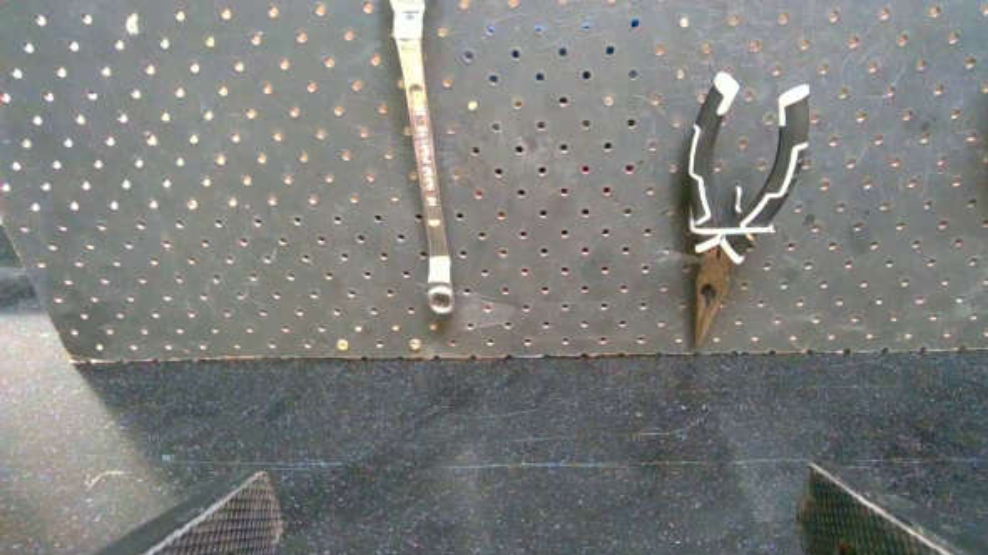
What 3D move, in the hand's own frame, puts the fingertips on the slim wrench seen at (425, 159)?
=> left 2.8 inches / up 0.4 inches / forward 9.4 inches
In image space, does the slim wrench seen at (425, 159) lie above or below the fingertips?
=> above
